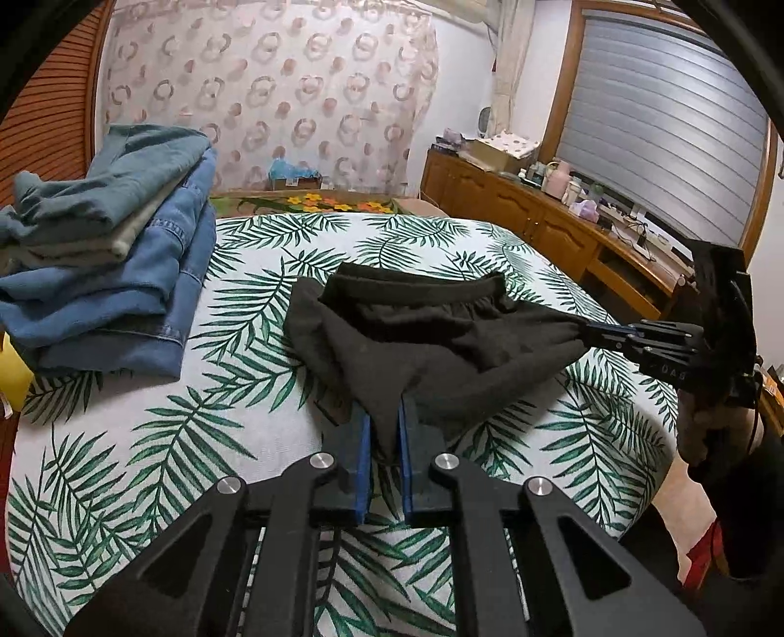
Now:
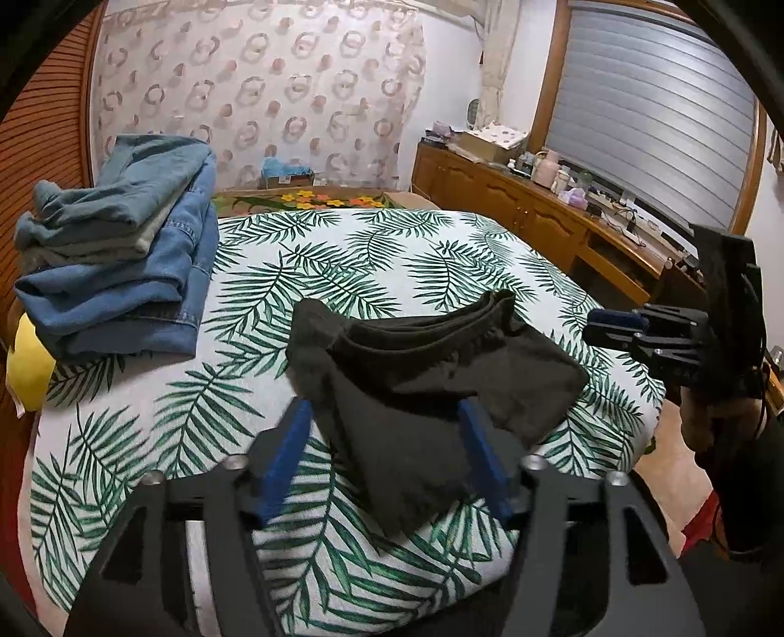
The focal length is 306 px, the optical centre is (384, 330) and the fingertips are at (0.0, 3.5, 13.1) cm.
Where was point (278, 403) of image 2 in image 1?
[273, 442]
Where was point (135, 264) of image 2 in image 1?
[113, 269]
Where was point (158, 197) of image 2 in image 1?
[141, 192]
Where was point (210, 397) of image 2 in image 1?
[194, 430]
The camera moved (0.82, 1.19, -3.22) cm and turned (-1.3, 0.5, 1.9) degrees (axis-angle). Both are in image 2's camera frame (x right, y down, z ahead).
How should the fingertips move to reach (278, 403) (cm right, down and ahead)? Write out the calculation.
Match in image 1: (273, 442)
Lens distortion: too large to triangulate
Depth ≈ 17.5 cm
Right of the camera ≈ -6.4 cm
Down from the camera ≈ 4.4 cm
From the fingertips = (right, down, depth) − fingertips = (-6.4, 4.4, 17.5) − (0.0, 3.5, 13.1) = (-6.4, 0.9, 4.4) cm
Would the fingertips close on that exact spot? no
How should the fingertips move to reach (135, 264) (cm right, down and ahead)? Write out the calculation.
Match in image 1: (113, 269)
Lens distortion: too large to triangulate
Depth ≈ 15.2 cm
Right of the camera ≈ -16.8 cm
Down from the camera ≈ -4.5 cm
From the fingertips = (right, down, depth) − fingertips = (-16.8, -4.5, 15.2) − (0.0, 3.5, 13.1) = (-16.8, -8.0, 2.1) cm
Would the fingertips close on that exact spot? no
